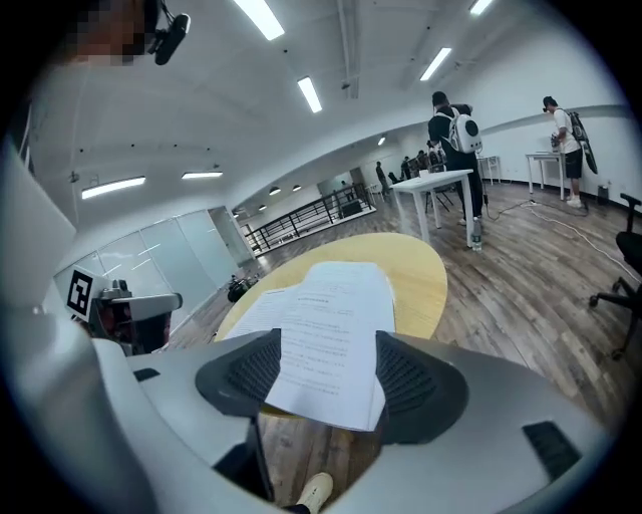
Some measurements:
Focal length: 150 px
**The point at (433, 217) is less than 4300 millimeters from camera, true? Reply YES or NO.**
YES.

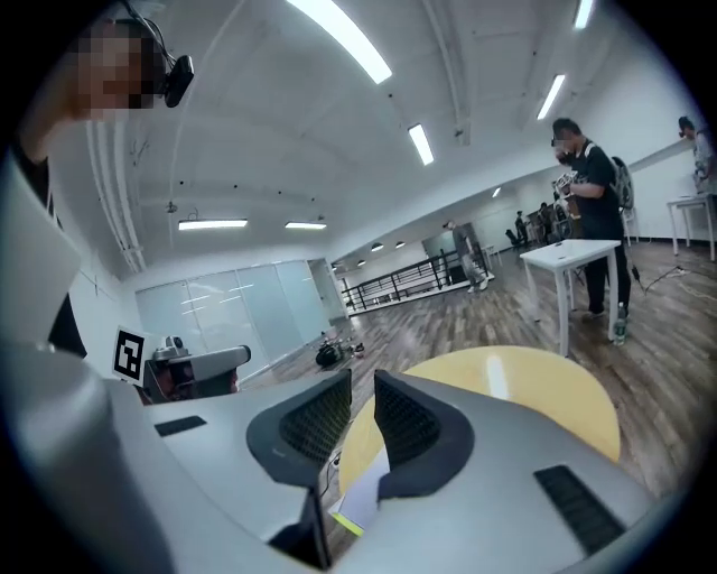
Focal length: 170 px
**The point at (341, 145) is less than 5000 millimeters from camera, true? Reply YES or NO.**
YES.

